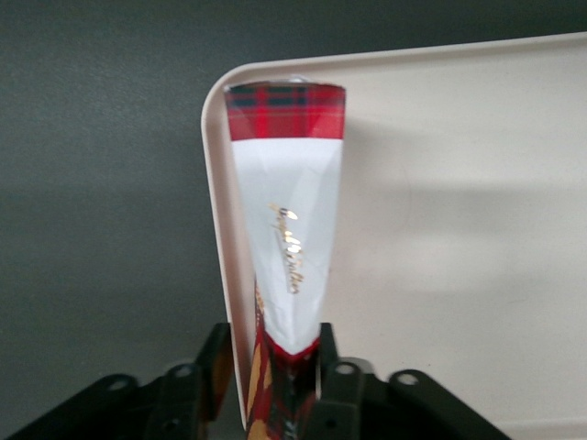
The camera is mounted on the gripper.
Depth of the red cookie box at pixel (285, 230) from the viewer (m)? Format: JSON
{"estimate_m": 0.119}

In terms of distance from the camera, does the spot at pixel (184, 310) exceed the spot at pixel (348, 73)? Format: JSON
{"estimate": true}

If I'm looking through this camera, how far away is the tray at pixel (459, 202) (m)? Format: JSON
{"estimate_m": 0.225}

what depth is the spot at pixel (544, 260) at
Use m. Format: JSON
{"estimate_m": 0.232}

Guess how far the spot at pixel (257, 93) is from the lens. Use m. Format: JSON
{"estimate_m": 0.112}

